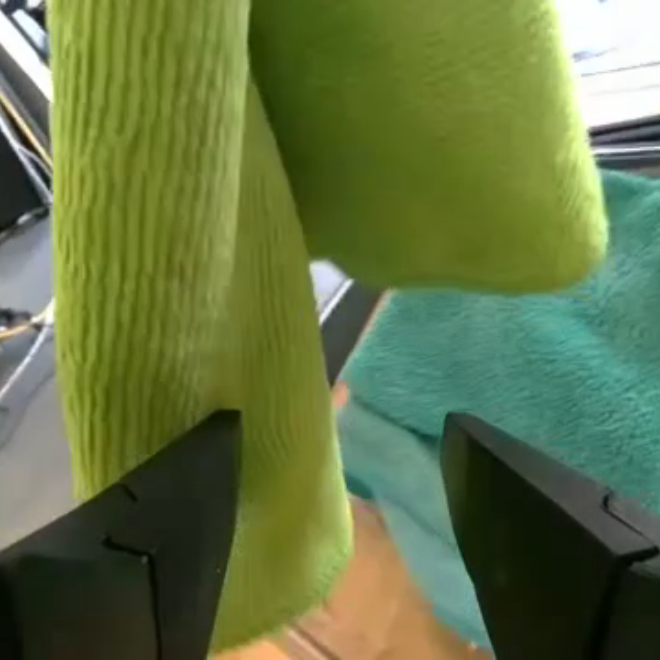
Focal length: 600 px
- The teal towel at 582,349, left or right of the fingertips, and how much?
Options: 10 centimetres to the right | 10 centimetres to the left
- 10 centimetres to the right
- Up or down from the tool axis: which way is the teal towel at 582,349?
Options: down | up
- down
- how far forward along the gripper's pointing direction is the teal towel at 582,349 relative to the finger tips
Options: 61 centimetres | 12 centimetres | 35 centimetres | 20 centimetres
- 12 centimetres
